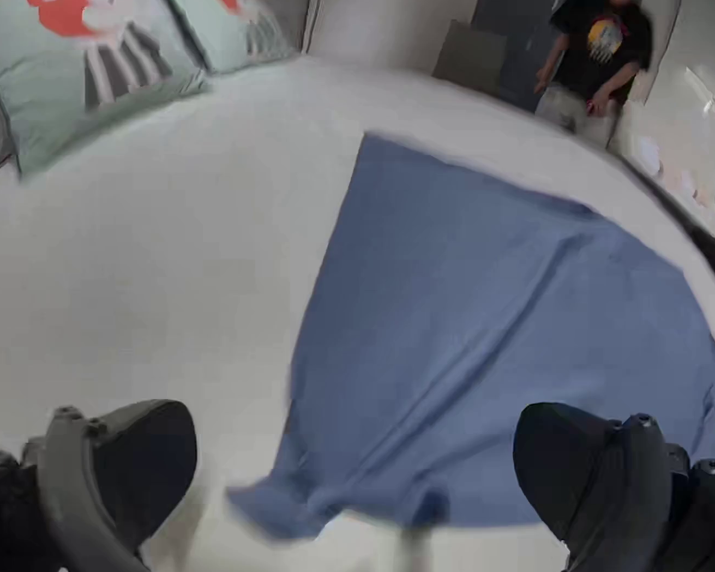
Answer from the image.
Along the camera's viewing axis, the spot at pixel (394, 296) is 23.5 cm out.
Between the spot at pixel (434, 472) and the spot at pixel (531, 66), the object deeper in the scene is the spot at pixel (531, 66).
The picture puts the spot at pixel (436, 296) at a depth of 24.3 cm.
In this image, the depth of the spot at pixel (349, 439) is roughly 16.0 cm.
The distance between the lens and the spot at pixel (498, 401) is 18.7 cm.
